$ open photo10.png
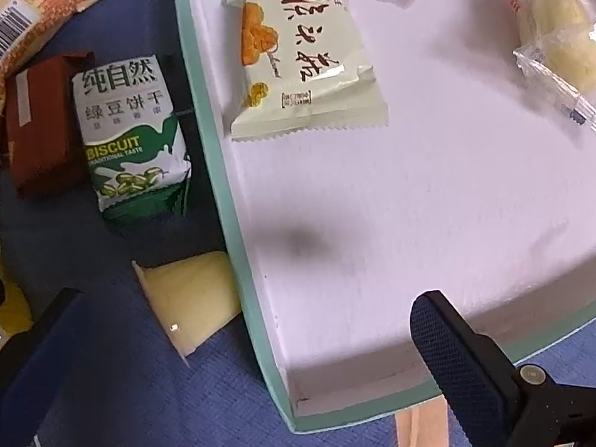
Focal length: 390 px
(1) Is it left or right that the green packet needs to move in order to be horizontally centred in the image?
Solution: right
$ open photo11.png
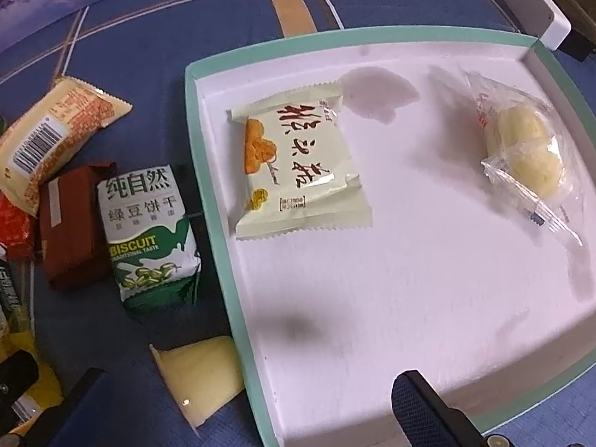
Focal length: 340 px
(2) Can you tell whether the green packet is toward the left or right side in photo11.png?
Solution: left
